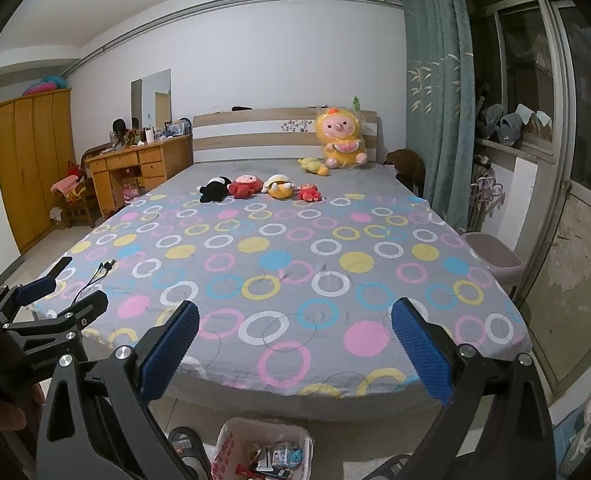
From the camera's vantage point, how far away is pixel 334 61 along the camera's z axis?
1.73 meters

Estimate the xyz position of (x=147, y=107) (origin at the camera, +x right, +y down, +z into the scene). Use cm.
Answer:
(-166.4, -147.2, 201.2)

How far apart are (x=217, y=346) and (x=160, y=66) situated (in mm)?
2834

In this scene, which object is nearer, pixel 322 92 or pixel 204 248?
pixel 204 248

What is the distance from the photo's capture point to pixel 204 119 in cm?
203.2

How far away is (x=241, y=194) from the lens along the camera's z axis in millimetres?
1256

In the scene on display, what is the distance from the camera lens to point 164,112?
2046mm

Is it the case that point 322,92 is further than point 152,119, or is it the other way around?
point 152,119

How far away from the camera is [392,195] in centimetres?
126.0

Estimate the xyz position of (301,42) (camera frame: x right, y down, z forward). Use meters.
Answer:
(0.051, -1.841, 1.677)

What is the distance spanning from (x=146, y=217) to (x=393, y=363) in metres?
1.23

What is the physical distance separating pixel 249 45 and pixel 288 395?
257.7 cm

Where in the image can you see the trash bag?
(264,455)

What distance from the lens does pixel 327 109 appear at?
1.82 meters

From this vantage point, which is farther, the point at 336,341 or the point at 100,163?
the point at 100,163

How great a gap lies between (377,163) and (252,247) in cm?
164.1

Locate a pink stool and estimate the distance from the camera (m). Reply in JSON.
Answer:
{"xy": [492, 254], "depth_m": 0.763}

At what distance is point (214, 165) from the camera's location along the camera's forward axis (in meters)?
2.09

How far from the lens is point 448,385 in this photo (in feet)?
0.20
